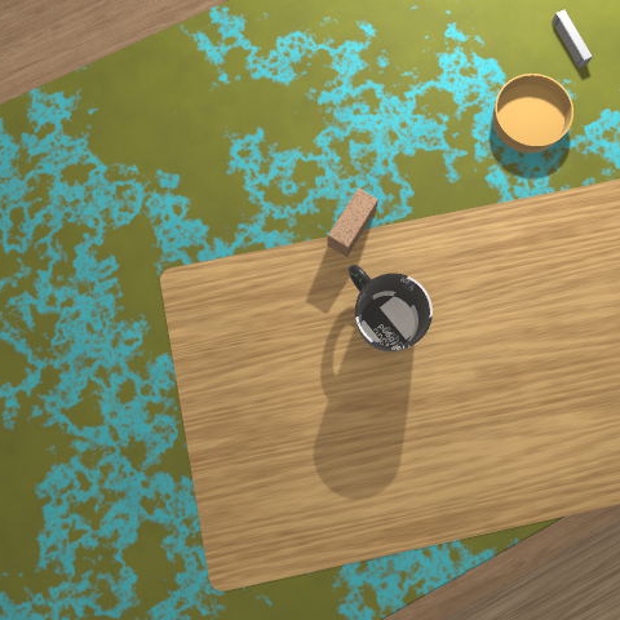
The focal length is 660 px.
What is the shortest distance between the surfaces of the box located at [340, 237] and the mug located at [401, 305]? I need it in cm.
2.0 centimeters
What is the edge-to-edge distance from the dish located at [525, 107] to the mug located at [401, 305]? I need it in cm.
20.7 centimeters
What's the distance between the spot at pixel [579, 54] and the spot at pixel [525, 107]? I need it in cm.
8.8 centimeters
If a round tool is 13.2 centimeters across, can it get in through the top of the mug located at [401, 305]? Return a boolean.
false
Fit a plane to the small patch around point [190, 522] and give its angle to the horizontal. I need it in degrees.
0 degrees
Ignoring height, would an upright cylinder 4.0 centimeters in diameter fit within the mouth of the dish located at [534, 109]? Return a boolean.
true
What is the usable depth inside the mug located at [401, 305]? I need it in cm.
6.5 centimeters
